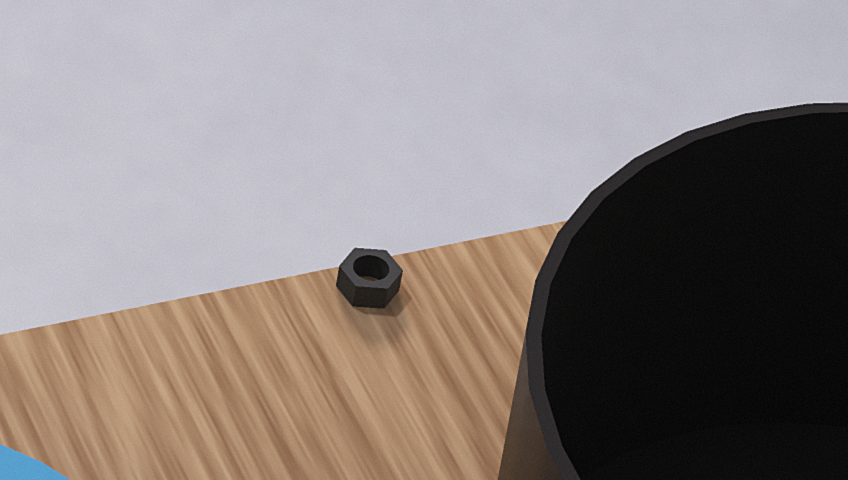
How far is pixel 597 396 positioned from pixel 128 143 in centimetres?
103.6

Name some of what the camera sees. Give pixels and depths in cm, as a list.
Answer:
- nut (373, 268): 75.3 cm

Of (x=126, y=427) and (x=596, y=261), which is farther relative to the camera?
(x=126, y=427)

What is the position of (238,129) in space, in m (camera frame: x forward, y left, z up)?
(1.730, 0.098, 0.059)

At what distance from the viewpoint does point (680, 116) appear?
1789 mm

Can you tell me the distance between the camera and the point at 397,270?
74.8 centimetres

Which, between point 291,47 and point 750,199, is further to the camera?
point 291,47

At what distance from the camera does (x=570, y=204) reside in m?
1.72

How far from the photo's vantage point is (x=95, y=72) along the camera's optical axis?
1.75 metres

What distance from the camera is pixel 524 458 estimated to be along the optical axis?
0.61 m

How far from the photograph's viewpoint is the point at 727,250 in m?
0.69

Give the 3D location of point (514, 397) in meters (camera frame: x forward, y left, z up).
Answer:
(0.621, -0.017, -0.030)

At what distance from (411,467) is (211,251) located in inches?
37.50

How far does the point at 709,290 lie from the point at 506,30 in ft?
3.72

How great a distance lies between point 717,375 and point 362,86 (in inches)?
41.87

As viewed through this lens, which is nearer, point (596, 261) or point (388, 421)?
point (596, 261)

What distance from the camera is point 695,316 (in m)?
0.70

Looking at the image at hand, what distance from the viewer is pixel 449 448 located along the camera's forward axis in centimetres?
71.9
